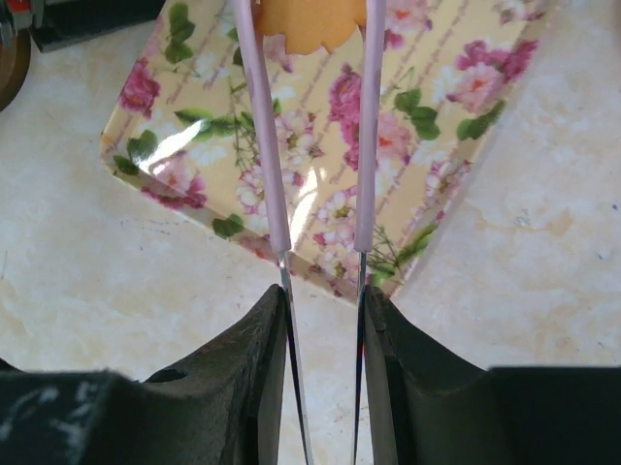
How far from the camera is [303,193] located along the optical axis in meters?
0.275

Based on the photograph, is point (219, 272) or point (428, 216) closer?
point (428, 216)

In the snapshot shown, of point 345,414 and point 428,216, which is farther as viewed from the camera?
point 345,414

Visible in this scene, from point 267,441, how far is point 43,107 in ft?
0.968

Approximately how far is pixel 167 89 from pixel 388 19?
0.149 metres

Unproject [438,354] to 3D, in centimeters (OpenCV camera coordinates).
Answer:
(2.6, 2.5, 8.4)

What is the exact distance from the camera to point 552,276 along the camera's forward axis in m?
0.268

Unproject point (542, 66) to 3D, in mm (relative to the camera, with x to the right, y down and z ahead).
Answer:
(151, -108, 260)

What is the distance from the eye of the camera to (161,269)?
290 mm

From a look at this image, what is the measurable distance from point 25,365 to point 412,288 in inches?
10.74

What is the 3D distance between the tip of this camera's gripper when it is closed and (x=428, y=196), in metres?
0.146

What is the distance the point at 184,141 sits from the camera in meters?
0.281

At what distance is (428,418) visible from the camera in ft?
0.153

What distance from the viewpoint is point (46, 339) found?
300 millimetres

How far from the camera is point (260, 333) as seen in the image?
0.098 metres

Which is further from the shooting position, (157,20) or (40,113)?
(40,113)

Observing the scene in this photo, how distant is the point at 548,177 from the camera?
10.40 inches

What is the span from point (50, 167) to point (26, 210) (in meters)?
0.034

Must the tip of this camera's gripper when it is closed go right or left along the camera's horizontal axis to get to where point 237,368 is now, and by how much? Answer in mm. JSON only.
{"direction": "left", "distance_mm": 20}

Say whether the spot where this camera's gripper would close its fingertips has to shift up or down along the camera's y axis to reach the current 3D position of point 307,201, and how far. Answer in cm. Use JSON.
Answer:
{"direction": "up", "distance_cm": 4.1}

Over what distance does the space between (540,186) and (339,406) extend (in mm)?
200

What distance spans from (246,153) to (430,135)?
0.119 metres

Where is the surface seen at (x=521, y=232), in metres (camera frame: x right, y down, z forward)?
(0.140, 0.000, 0.268)

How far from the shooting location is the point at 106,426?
0.033 metres

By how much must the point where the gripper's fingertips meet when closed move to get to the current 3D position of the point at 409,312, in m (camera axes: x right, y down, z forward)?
(0.060, 0.032, 0.128)
